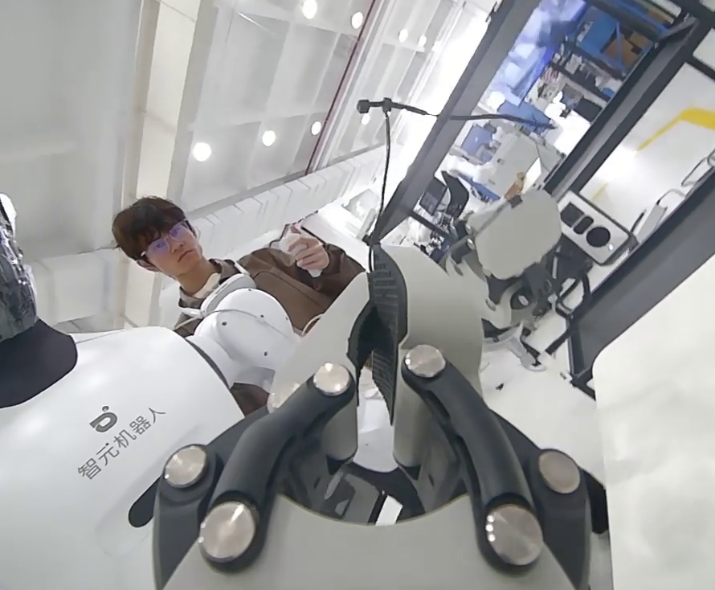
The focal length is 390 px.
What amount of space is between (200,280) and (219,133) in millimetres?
3204

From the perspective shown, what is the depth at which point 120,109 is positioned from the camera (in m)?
2.876

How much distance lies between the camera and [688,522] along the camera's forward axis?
315 millimetres

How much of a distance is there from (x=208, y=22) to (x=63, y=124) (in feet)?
4.031

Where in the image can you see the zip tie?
(387, 164)

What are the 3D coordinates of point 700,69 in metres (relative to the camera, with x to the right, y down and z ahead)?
(0.726, -0.468, 0.675)

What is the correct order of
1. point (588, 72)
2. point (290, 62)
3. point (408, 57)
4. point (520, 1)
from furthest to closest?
point (408, 57)
point (290, 62)
point (588, 72)
point (520, 1)

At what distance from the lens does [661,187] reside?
5.041 ft

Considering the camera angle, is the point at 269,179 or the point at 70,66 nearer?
the point at 70,66

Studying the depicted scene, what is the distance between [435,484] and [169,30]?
11.503 ft

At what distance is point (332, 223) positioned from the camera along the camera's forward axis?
4900 mm

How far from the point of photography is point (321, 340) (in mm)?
102

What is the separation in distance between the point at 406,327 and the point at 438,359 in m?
0.013

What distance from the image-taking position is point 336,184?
5059mm

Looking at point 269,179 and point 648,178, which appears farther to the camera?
point 269,179

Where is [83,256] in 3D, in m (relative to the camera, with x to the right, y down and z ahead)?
(-2.223, -0.304, 3.270)

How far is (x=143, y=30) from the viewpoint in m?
2.614

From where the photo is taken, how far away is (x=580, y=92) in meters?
2.563
